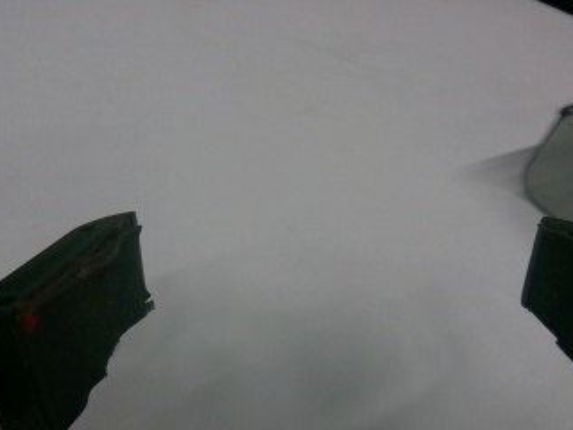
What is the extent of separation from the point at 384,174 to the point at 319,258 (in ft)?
0.230

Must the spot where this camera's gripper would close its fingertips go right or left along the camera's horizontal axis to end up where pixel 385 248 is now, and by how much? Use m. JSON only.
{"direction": "right", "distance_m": 0.030}

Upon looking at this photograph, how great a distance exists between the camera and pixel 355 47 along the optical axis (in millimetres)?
319

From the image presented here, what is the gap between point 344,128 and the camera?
228mm

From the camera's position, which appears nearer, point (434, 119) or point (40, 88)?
point (40, 88)

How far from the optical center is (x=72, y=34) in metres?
0.262

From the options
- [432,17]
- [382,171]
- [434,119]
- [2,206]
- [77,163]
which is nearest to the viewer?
[2,206]

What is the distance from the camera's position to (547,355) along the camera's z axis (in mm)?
138

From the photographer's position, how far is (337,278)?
150 millimetres

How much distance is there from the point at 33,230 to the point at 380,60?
0.268 m

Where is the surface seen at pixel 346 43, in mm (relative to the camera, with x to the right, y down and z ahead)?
(50, -143, 323)

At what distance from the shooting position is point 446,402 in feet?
0.397

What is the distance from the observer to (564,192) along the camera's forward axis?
0.184 m

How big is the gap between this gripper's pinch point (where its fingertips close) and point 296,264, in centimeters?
4.2

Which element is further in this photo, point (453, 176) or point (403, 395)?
point (453, 176)

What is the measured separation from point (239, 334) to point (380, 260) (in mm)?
66

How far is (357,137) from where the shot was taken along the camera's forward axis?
0.731 ft

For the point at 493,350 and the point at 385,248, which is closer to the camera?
the point at 493,350

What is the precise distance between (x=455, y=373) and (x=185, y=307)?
0.094 metres

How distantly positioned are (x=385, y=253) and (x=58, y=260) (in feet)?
0.414

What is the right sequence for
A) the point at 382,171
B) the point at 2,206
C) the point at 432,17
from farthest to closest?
the point at 432,17 → the point at 382,171 → the point at 2,206

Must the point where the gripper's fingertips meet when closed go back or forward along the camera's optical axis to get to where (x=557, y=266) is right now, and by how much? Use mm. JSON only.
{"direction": "back", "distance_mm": 35}

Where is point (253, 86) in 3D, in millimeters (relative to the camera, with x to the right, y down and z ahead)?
(-21, -81, 247)

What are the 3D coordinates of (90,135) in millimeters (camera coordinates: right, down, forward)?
(-95, -39, 190)

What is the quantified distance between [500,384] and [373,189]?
9.9cm

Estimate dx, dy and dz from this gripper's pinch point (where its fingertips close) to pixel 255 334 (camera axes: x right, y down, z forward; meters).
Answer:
(-0.023, 0.032, 0.016)

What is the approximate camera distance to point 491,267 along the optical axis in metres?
0.165
